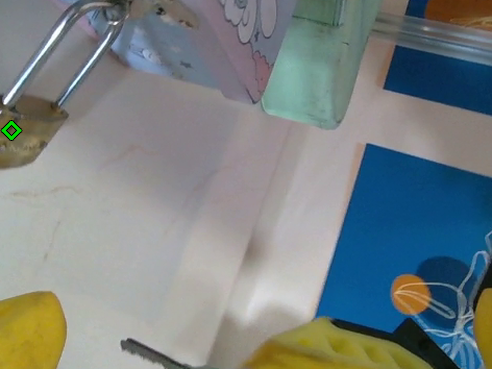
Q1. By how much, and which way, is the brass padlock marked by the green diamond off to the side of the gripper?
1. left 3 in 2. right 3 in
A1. 1

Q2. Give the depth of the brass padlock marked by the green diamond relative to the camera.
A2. 5 in

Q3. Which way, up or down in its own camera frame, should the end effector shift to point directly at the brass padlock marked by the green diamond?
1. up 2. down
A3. 1

